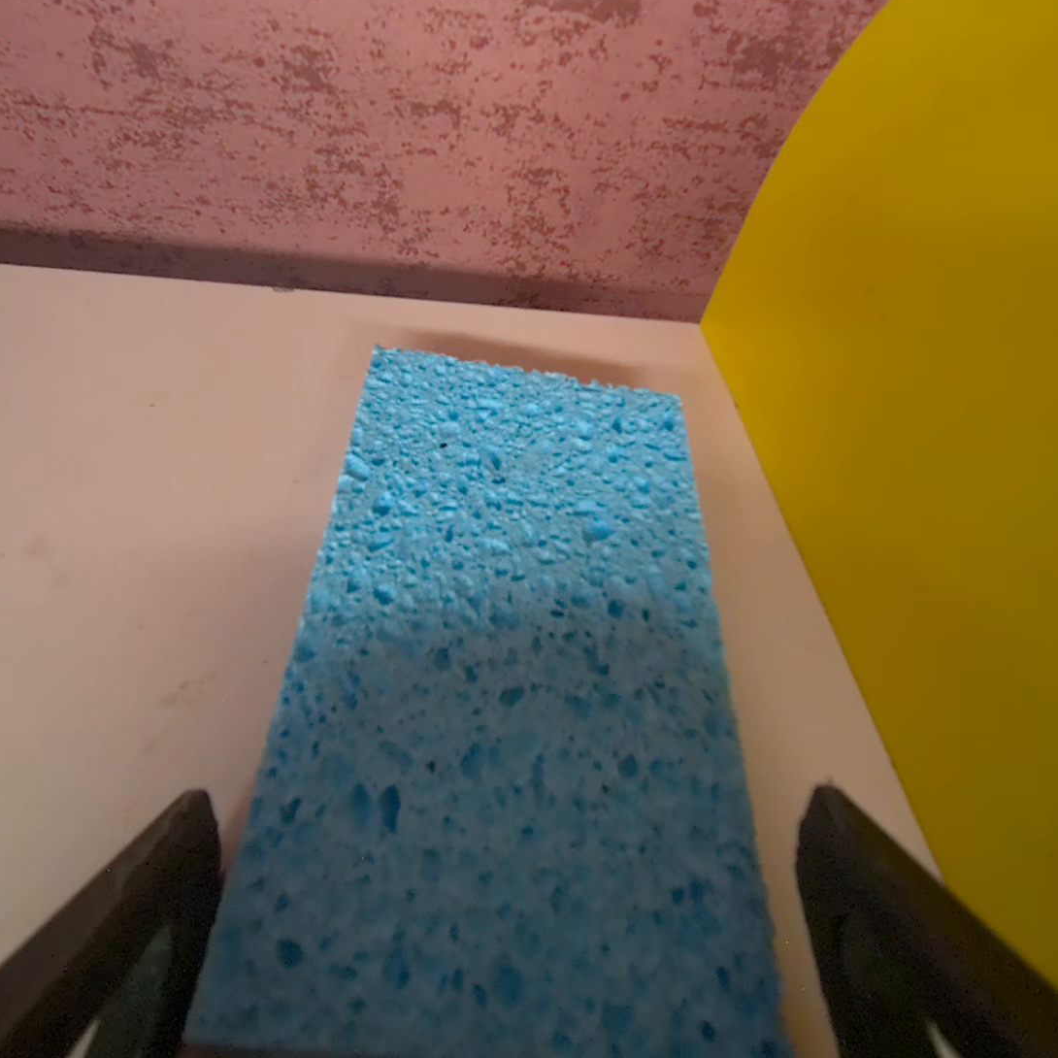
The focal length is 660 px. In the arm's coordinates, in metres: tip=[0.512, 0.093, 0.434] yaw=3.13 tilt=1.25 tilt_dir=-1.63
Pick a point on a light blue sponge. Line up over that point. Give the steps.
Light blue sponge: at (493, 886)
Spot straight below the gripper: (490, 834)
Gap right in the image ≈ -0.001 m
Gap up in the image ≈ -0.008 m
Image right, in the arm's axes = (cos(yaw), sin(yaw)) = (cos(3.13), sin(3.13)) = (-1.000, 0.012)
Image up, in the arm's axes = (-sin(yaw), cos(yaw)) = (-0.012, -1.000)
Move = gap right × image right + gap up × image up = -0.001 × (-1.000, 0.012) + (-0.008) × (-0.012, -1.000) = (0.001, 0.008) m
Target = tip + move = (0.512, 0.093) + (0.001, 0.008) = (0.513, 0.101) m
Length of the move = √(0.001² + 0.008²) = 0.008 m
Already lined up (within 0.02 m)? 0.008 < 0.02, so yes
